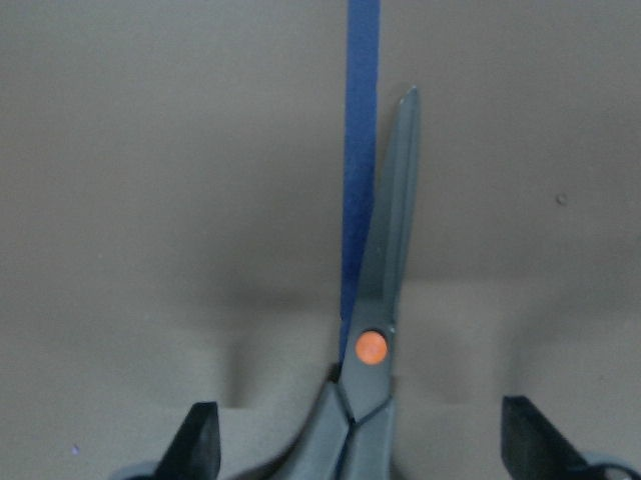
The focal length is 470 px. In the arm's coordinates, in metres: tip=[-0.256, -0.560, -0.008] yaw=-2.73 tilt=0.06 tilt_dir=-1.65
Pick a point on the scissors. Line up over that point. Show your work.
Scissors: at (386, 250)
Going straight down, the gripper lands at: (357, 408)
Offset right in the image ≈ 0.009 m
Offset up in the image ≈ 0.055 m
Image right, in the arm's axes = (cos(yaw), sin(yaw)) = (cos(-2.73), sin(-2.73)) = (-0.916, -0.400)
Image up, in the arm's axes = (-sin(yaw), cos(yaw)) = (0.400, -0.916)
Move = offset right × image right + offset up × image up = 0.009 × (-0.916, -0.400) + 0.055 × (0.400, -0.916) = (0.014, -0.054) m
New position = tip + move = (-0.256, -0.560) + (0.014, -0.054) = (-0.242, -0.614) m
Distance to move = √(0.014² + (-0.054)²) = 0.056 m
Lined up already (within 0.02 m)? 0.056 ≥ 0.02, so no
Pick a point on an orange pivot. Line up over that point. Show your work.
Orange pivot: at (370, 347)
Going straight down, the gripper lands at: (357, 408)
Offset right in the image ≈ 0.003 m
Offset up in the image ≈ 0.025 m
Image right, in the arm's axes = (cos(yaw), sin(yaw)) = (cos(-2.73), sin(-2.73)) = (-0.916, -0.400)
Image up, in the arm's axes = (-sin(yaw), cos(yaw)) = (0.400, -0.916)
Move = offset right × image right + offset up × image up = 0.003 × (-0.916, -0.400) + 0.025 × (0.400, -0.916) = (0.007, -0.024) m
New position = tip + move = (-0.256, -0.560) + (0.007, -0.024) = (-0.249, -0.584) m
Distance to move = √(0.007² + (-0.024)²) = 0.025 m
Lined up already (within 0.02 m)? 0.025 ≥ 0.02, so no
